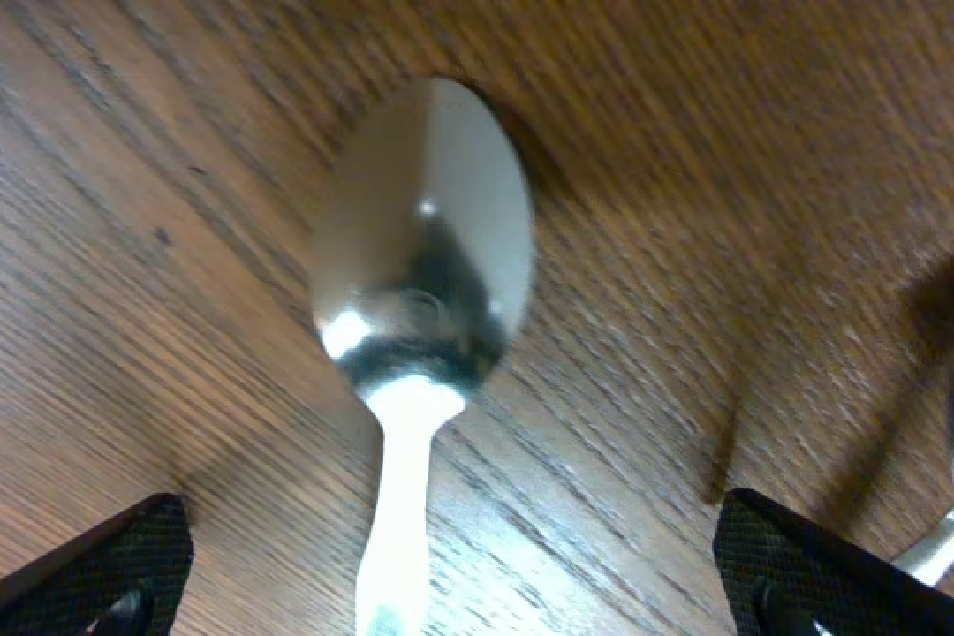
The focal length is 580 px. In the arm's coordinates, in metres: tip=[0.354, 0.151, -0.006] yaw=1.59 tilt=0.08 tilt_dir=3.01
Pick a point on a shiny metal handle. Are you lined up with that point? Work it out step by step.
Shiny metal handle: at (391, 598)
Going straight down, the gripper lands at: (451, 503)
Offset right in the picture ≈ -0.010 m
Offset up in the picture ≈ -0.019 m
Picture right, in the arm's axes = (cos(yaw), sin(yaw)) = (cos(1.59), sin(1.59)) = (-0.019, 1.000)
Picture up, in the arm's axes = (-sin(yaw), cos(yaw)) = (-1.000, -0.019)
Move = offset right × picture right + offset up × picture up = -0.010 × (-0.019, 1.000) + (-0.019) × (-1.000, -0.019) = (0.019, -0.010) m
Goal = tip + move = (0.354, 0.151) + (0.019, -0.010) = (0.373, 0.141) m
Length of the move = √(0.019² + (-0.010)²) = 0.021 m
Lined up (within 0.02 m)? 0.021 ≥ 0.02, so no
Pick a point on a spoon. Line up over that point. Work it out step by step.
Spoon: at (423, 237)
Going straight down, the gripper lands at: (451, 503)
Offset right in the picture ≈ -0.004 m
Offset up in the picture ≈ 0.048 m
Picture right, in the arm's axes = (cos(yaw), sin(yaw)) = (cos(1.59), sin(1.59)) = (-0.019, 1.000)
Picture up, in the arm's axes = (-sin(yaw), cos(yaw)) = (-1.000, -0.019)
Move = offset right × picture right + offset up × picture up = -0.004 × (-0.019, 1.000) + 0.048 × (-1.000, -0.019) = (-0.048, -0.005) m
Goal = tip + move = (0.354, 0.151) + (-0.048, -0.005) = (0.306, 0.146) m
Length of the move = √((-0.048)² + (-0.005)²) = 0.048 m
Lined up to begin with (within 0.02 m)? 0.048 ≥ 0.02, so no
